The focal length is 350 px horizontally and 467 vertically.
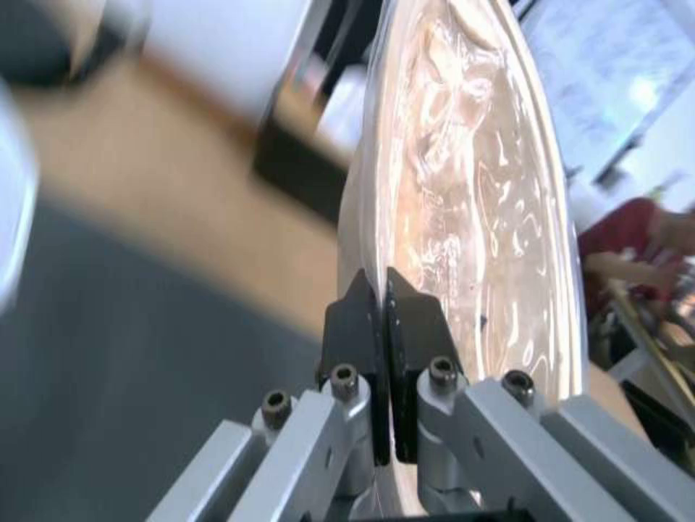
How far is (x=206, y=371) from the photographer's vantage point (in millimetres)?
274

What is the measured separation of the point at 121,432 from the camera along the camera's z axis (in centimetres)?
22.1

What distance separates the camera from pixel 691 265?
3.969 feet

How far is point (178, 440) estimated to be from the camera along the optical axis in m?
0.237

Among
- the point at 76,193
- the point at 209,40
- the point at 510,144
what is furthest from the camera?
the point at 209,40

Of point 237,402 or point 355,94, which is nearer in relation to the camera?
point 237,402

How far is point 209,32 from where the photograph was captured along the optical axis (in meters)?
0.398

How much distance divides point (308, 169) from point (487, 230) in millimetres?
258

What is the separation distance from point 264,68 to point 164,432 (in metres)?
0.318

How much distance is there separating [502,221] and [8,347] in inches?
11.84

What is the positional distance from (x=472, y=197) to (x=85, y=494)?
0.253m

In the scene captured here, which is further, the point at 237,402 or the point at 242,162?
the point at 242,162

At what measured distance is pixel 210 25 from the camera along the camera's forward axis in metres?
0.394

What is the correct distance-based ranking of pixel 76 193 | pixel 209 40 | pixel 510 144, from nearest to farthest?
pixel 510 144
pixel 76 193
pixel 209 40

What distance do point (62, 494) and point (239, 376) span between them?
0.122 metres

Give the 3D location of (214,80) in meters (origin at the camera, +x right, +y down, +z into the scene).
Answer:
(-0.162, -0.172, 0.427)

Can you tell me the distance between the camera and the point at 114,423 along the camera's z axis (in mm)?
221

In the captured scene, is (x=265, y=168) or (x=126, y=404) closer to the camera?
(x=126, y=404)

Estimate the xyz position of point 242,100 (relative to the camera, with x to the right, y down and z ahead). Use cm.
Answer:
(-13.1, -15.6, 43.7)

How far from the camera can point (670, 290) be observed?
1237 mm

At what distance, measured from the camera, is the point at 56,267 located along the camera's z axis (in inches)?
9.85

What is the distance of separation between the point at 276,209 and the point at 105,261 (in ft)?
0.660

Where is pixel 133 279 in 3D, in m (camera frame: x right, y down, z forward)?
(-0.171, 0.007, 0.280)
